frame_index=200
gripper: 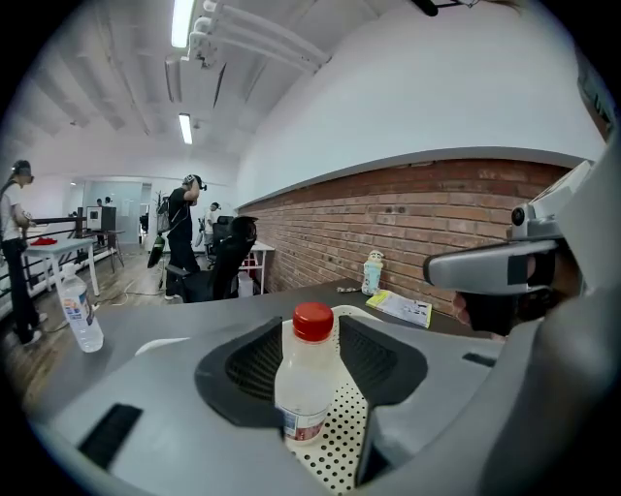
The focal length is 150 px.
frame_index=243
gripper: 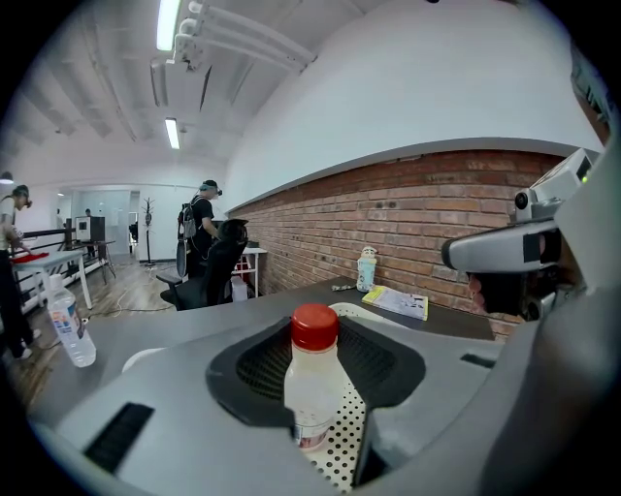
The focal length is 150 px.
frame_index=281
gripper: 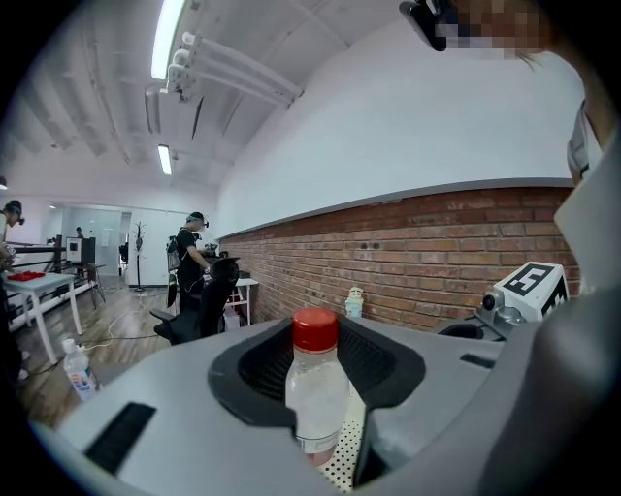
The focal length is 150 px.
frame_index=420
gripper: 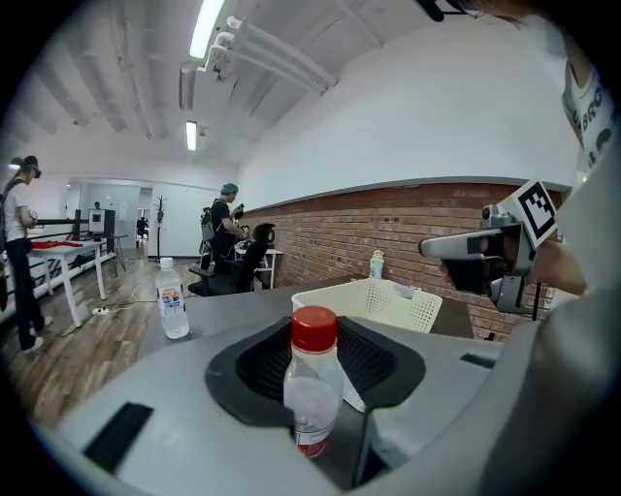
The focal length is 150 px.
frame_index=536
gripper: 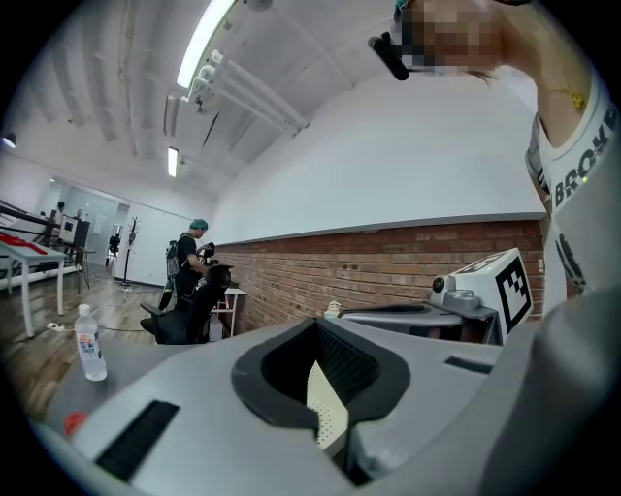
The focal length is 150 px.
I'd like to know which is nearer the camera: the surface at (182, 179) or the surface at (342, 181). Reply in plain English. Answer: Between the surface at (182, 179) and the surface at (342, 181), the one closer to the camera is the surface at (342, 181).
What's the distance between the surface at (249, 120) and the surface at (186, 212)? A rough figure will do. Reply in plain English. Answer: The surface at (249, 120) and the surface at (186, 212) are 3.42 m apart.
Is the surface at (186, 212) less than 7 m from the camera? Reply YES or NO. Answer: YES
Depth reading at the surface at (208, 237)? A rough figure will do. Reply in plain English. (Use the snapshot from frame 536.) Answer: The distance from the camera to the surface at (208, 237) is 3.91 m.
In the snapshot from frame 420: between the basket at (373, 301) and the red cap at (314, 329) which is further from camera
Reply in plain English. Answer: Of the two, the basket at (373, 301) and the red cap at (314, 329), the farther is the basket.
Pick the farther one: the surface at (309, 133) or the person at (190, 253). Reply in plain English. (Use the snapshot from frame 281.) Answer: Comparing the person at (190, 253) and the surface at (309, 133), the more distant object is the person at (190, 253).
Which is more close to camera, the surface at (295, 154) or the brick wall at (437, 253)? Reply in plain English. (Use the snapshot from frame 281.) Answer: Comparing the surface at (295, 154) with the brick wall at (437, 253), the nearer to the camera is the brick wall at (437, 253).
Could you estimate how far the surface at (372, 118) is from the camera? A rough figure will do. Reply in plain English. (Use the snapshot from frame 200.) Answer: As far as I can tell, the surface at (372, 118) is 0.63 m from the camera.
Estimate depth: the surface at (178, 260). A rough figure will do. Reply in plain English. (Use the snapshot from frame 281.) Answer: Measured from the camera, the surface at (178, 260) is 1.40 m away.
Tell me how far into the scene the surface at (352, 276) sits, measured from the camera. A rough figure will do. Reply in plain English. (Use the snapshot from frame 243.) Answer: The surface at (352, 276) sits 0.88 m from the camera.
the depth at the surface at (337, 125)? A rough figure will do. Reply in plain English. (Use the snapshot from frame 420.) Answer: The surface at (337, 125) is at a depth of 1.17 m.
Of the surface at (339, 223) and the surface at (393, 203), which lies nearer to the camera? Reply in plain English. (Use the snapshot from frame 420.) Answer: For the surface at (339, 223) versus the surface at (393, 203), closer to the camera is the surface at (393, 203).
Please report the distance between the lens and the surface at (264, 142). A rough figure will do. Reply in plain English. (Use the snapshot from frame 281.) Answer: Measured from the camera, the surface at (264, 142) is 1.69 m away.
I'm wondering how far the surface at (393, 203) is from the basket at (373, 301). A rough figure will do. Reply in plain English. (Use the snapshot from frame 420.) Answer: The surface at (393, 203) lies at a distance from the basket at (373, 301) of about 0.76 m.
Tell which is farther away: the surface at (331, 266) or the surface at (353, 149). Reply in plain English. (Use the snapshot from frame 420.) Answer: Comparing the surface at (353, 149) and the surface at (331, 266), the more distant object is the surface at (331, 266).
